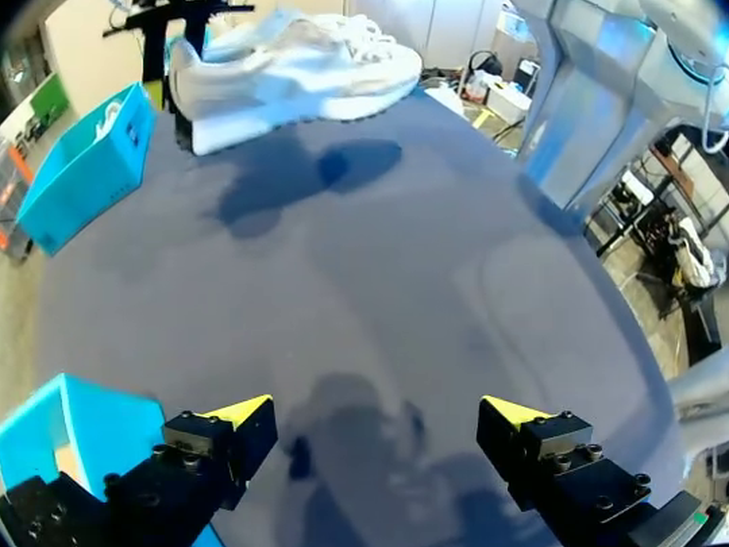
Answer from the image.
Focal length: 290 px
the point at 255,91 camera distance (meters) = 0.20
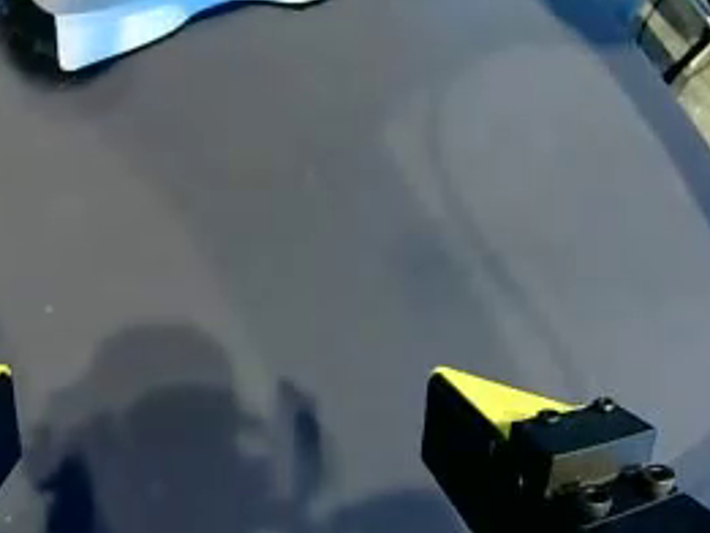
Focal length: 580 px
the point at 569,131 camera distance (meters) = 0.37
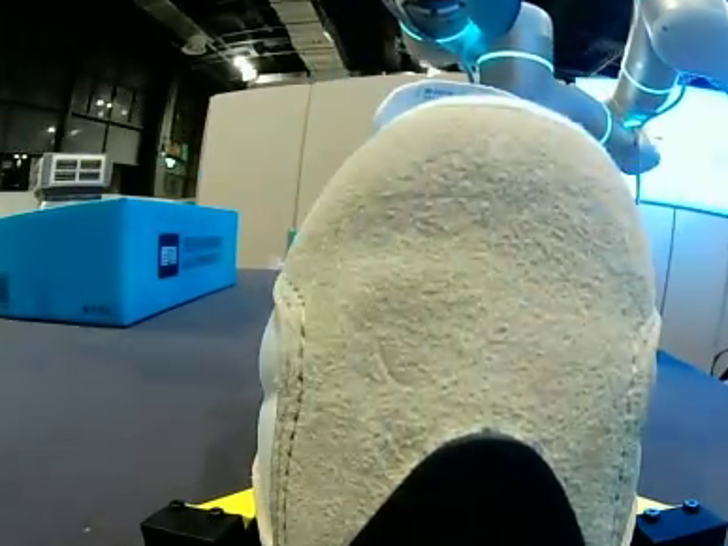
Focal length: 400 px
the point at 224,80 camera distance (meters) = 5.11
